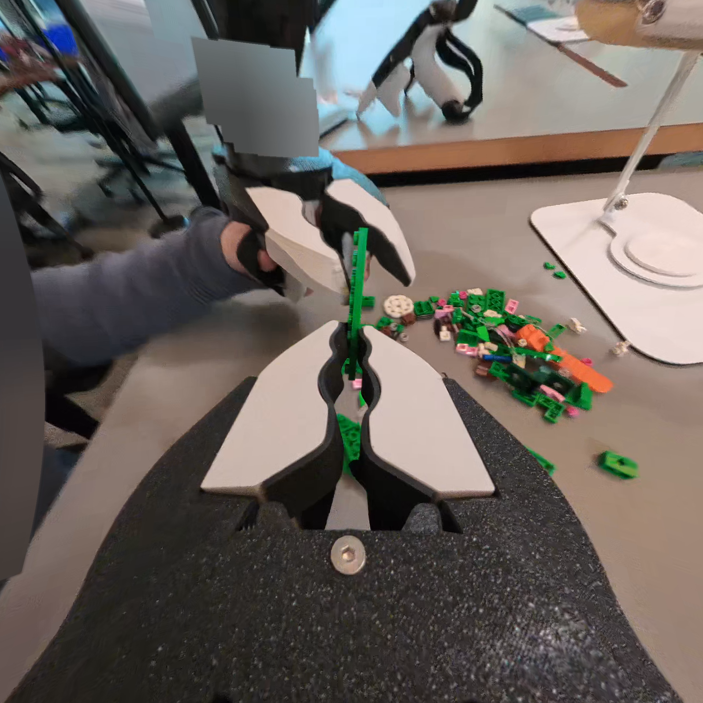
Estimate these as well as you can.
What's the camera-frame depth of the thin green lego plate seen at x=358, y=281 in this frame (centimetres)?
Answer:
11.9
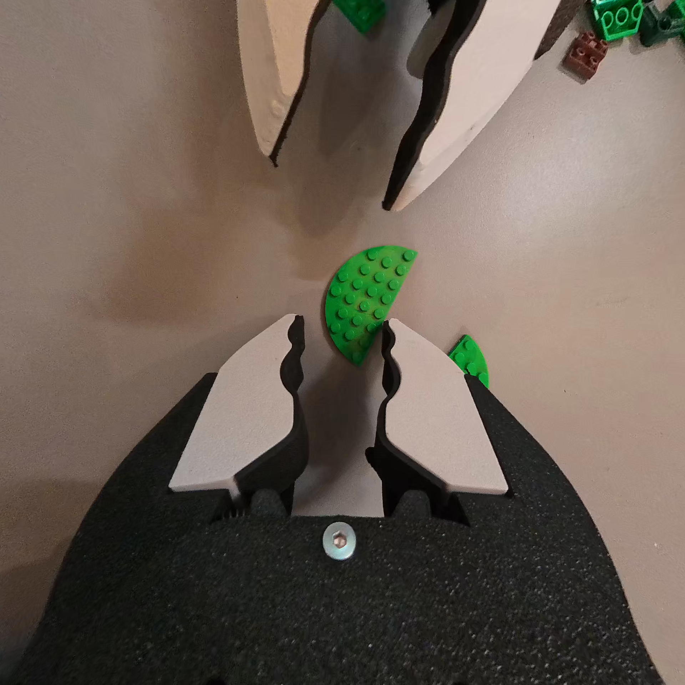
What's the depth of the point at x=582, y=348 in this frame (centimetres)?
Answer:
15.3
